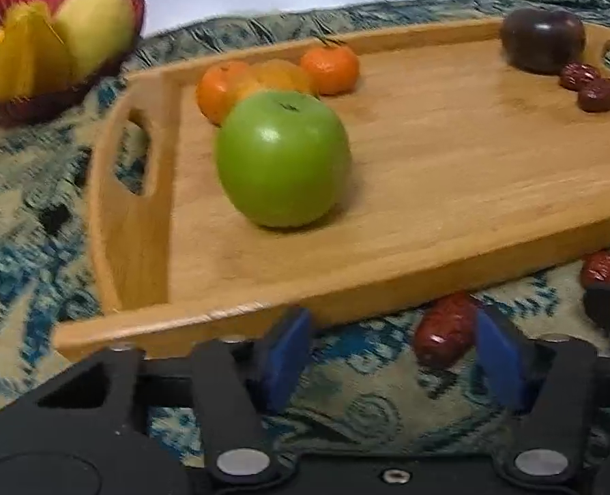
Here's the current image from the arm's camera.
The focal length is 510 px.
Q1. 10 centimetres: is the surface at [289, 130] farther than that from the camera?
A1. yes

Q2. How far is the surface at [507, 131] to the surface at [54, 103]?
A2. 38.2 centimetres

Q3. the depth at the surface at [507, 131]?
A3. 27.7 centimetres

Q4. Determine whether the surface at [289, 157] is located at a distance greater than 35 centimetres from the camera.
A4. no

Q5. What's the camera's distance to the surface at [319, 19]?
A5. 45.5 centimetres

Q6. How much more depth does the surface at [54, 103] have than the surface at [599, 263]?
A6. 22.6 centimetres

